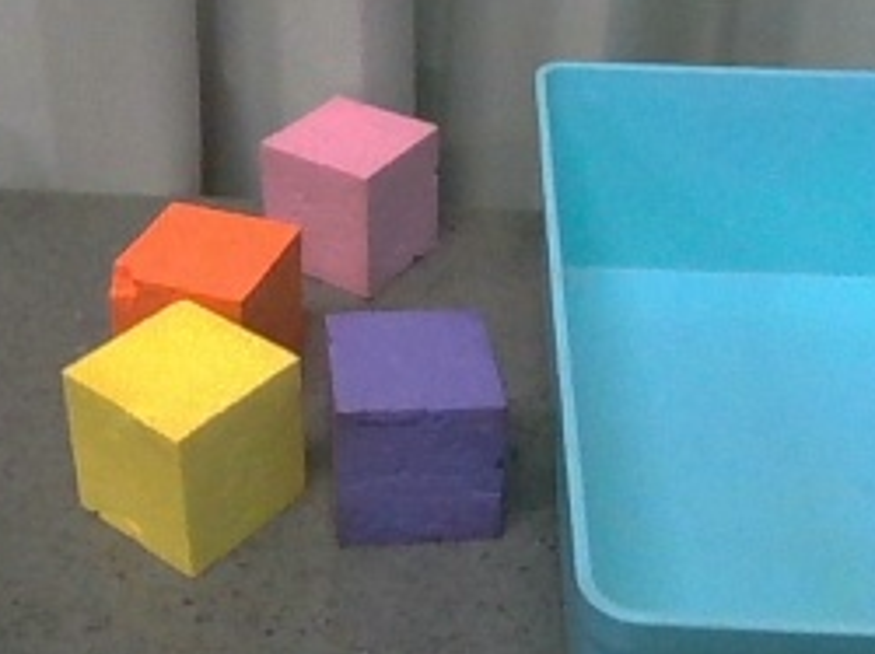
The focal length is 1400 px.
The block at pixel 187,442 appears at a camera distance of 453 mm.
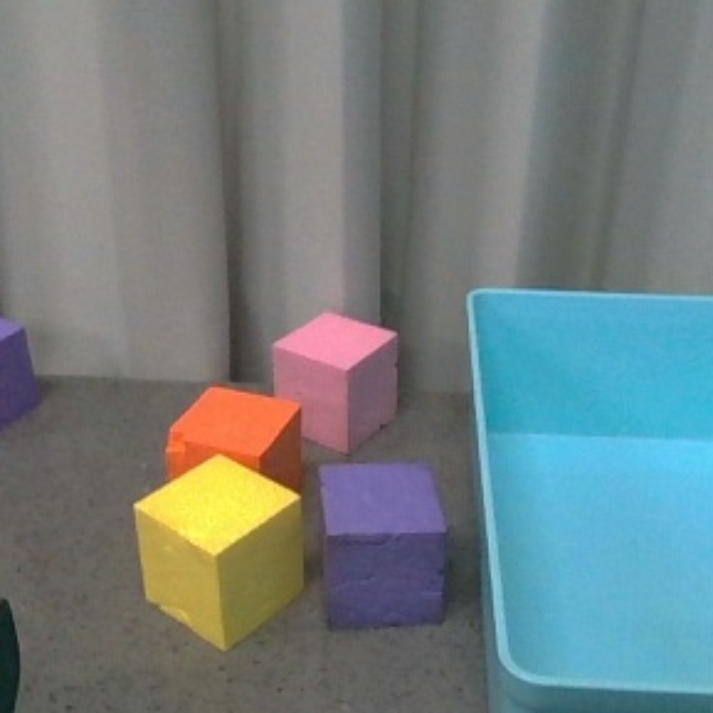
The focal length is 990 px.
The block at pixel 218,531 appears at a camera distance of 465 mm.
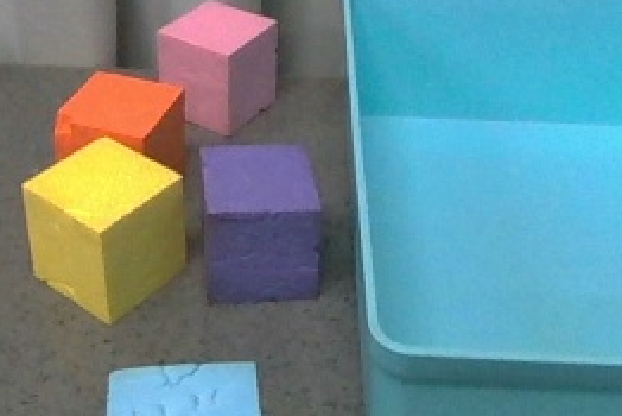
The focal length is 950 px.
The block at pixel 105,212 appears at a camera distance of 467 mm.
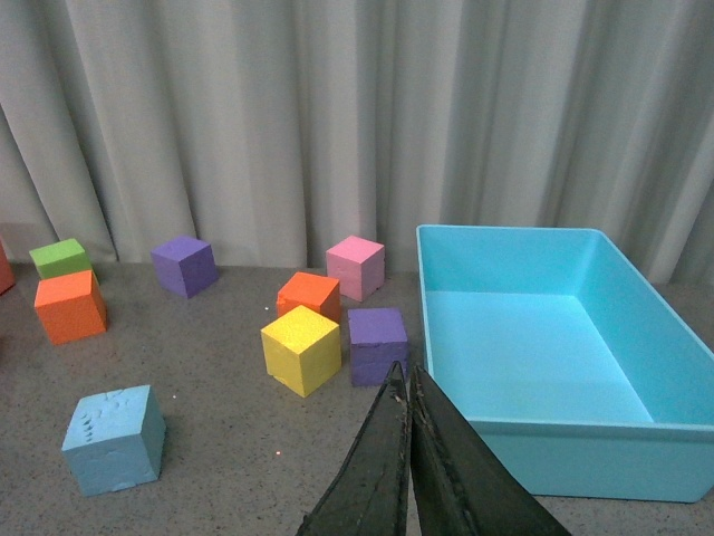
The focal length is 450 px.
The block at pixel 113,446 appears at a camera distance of 352 mm.
